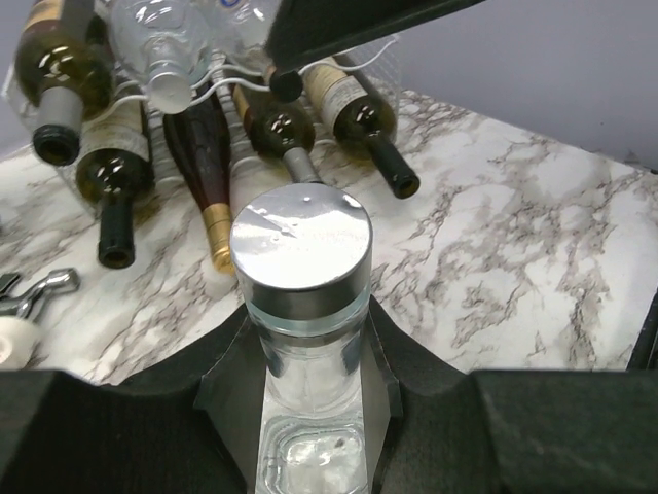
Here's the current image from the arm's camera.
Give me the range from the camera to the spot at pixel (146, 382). Around 0.070 m
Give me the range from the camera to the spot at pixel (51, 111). Around 0.289 m
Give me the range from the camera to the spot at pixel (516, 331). Around 0.336 m
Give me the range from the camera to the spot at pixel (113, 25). Around 0.366 m
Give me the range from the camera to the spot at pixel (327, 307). Around 0.090 m
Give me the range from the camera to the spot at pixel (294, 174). Around 0.403 m
